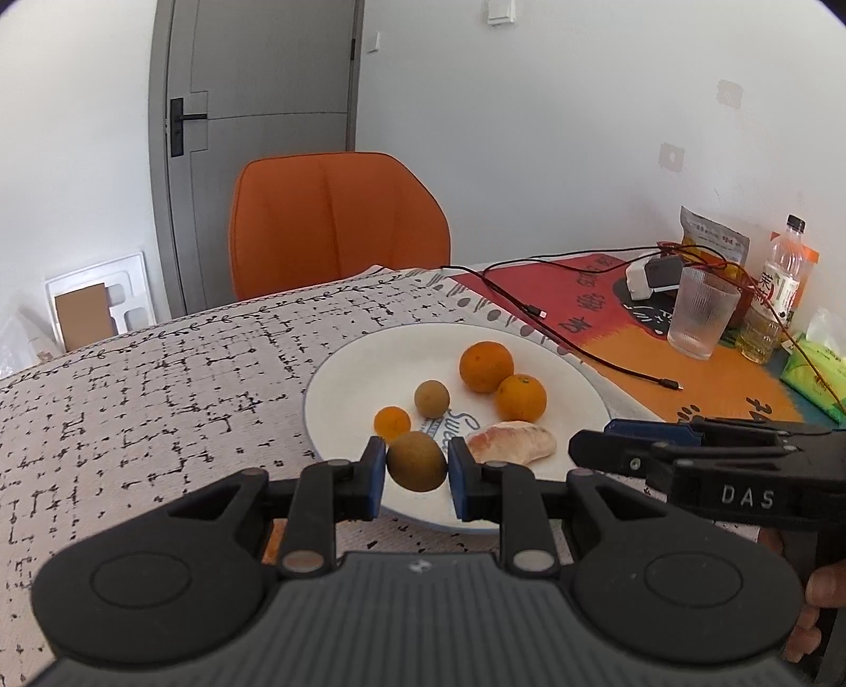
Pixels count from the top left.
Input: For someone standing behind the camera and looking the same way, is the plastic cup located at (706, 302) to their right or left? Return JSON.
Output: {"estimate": "right"}
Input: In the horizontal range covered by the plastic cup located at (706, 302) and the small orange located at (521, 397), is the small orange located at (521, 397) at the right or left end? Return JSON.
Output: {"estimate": "left"}
